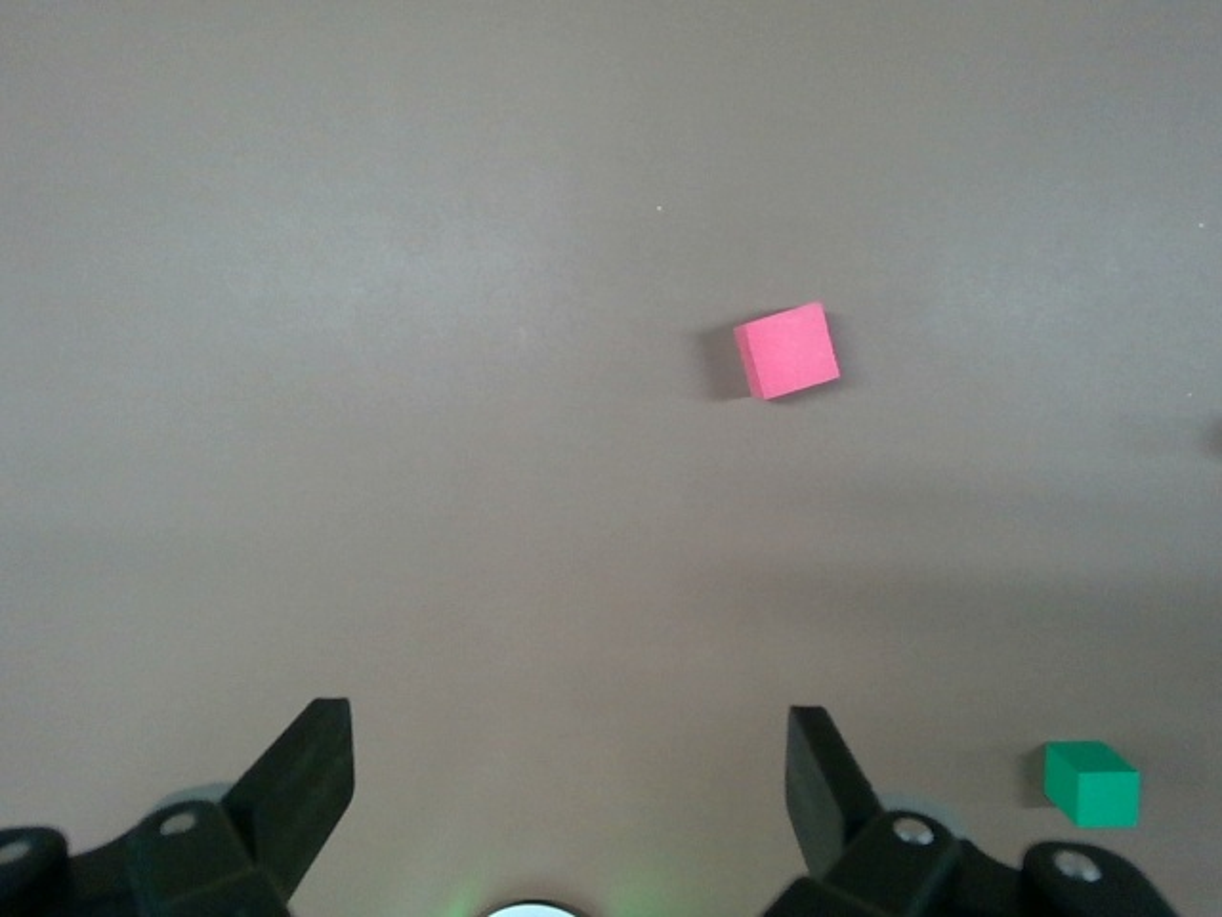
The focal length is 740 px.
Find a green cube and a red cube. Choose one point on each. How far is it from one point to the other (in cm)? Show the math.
Green cube: at (1089, 784), depth ≈ 60.6 cm
Red cube: at (787, 352), depth ≈ 55.5 cm
Gap in the image plane ≈ 43.6 cm
Depth gap = 60.6 - 55.5 = 5.1 cm
Total distance = √(gap in the image plane² + depth gap²) = √(43.6² + 5.1²) = 43.9 cm
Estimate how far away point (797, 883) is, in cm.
8.5
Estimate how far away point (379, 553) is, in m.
0.647
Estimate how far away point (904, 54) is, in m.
0.577
